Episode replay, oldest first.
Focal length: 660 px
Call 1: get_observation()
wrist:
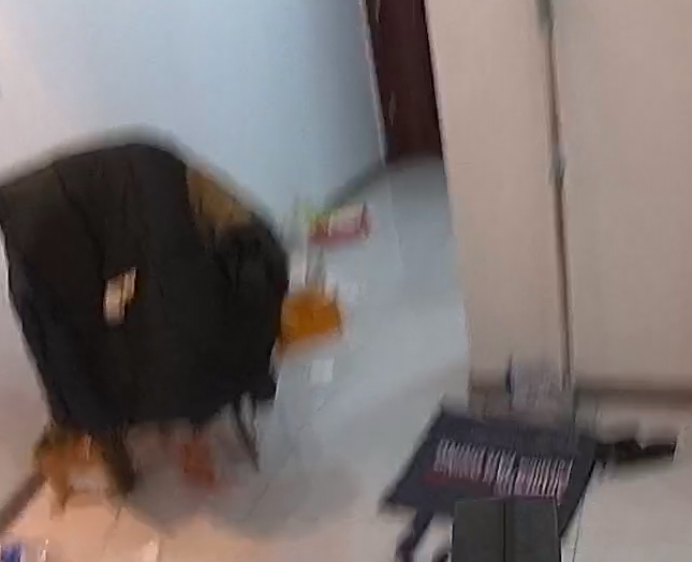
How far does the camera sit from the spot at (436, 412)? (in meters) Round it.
1.7
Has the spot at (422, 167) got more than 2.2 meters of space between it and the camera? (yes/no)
Yes.
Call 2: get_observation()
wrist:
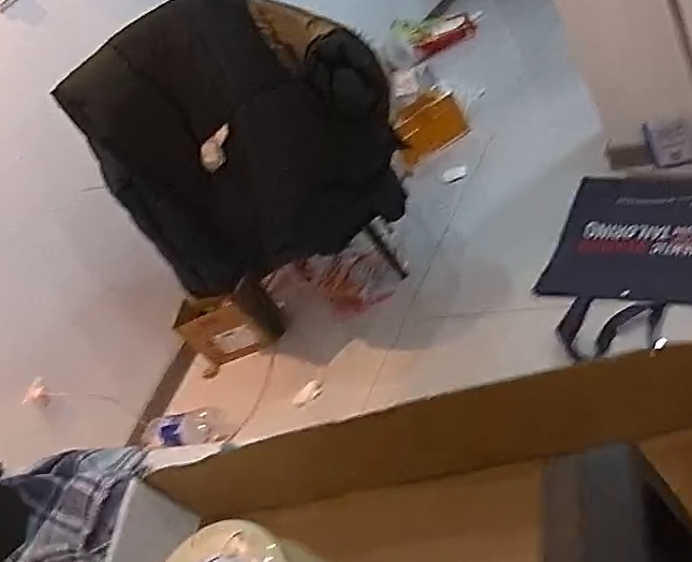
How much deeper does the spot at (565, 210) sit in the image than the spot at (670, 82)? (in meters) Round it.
0.2
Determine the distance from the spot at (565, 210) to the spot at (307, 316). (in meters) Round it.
0.7
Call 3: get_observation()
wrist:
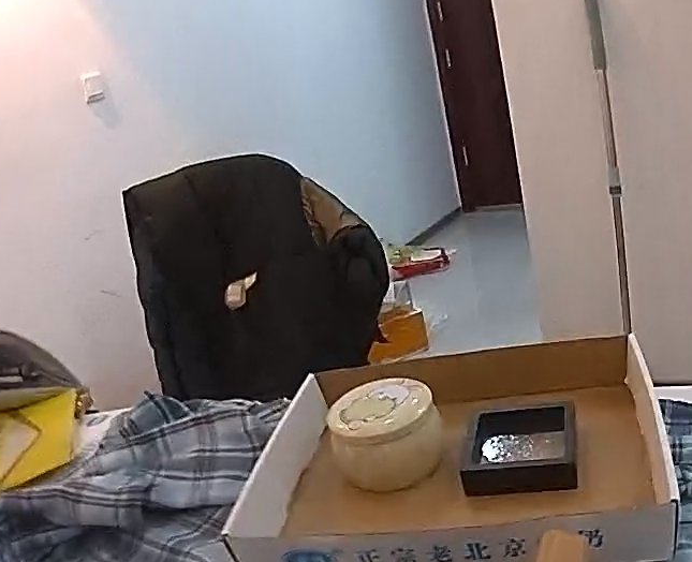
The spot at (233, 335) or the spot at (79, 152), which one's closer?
spot at (233, 335)
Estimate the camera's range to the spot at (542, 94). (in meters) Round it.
1.6
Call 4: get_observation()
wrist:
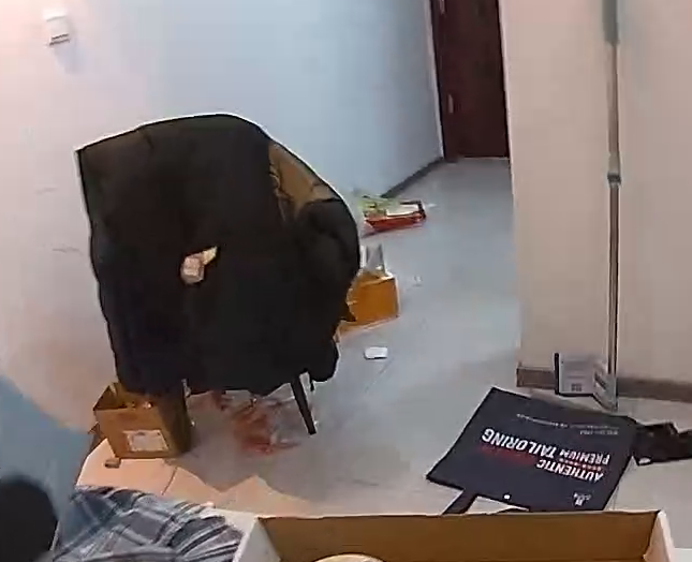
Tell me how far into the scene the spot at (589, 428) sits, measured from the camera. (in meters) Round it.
1.6
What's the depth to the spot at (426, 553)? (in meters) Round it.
0.4
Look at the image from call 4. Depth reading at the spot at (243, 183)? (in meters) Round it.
1.4
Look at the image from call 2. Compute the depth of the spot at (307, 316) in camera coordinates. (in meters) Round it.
1.8
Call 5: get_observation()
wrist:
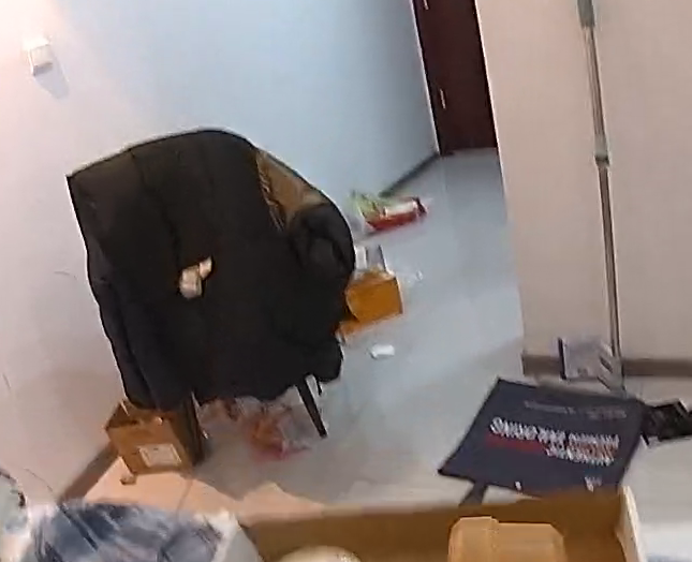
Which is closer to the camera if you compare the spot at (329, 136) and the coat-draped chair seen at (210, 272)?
coat-draped chair seen at (210, 272)
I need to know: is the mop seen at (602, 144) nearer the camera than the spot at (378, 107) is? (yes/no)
Yes.
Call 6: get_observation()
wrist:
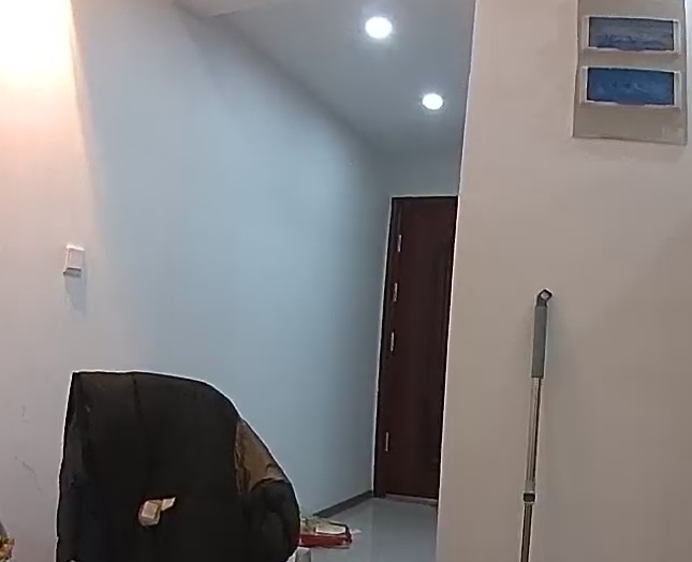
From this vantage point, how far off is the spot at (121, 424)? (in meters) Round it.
1.6
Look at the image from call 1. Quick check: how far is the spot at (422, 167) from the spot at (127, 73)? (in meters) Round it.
2.5
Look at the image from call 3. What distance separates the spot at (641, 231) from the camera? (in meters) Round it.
1.6
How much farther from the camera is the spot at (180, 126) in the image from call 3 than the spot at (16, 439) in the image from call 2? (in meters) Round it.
0.8
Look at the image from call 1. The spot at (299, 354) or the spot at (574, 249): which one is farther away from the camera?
spot at (299, 354)
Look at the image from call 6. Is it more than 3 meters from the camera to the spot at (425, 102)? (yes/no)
Yes.
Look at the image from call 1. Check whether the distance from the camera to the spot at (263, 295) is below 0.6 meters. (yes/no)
No.
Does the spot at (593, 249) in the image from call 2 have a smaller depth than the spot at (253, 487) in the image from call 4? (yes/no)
Yes.
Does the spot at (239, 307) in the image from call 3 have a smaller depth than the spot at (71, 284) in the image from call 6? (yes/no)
Yes.
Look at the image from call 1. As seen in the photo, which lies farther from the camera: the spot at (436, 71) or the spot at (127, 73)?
spot at (127, 73)
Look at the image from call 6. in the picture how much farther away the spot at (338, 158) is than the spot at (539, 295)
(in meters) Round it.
2.4
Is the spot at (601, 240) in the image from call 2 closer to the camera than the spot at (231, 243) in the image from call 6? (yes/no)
Yes.
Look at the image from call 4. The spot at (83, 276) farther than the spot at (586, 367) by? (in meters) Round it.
0.3
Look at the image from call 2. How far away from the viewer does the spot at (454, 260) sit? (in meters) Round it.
1.6
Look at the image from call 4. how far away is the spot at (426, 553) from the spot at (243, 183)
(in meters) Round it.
1.2
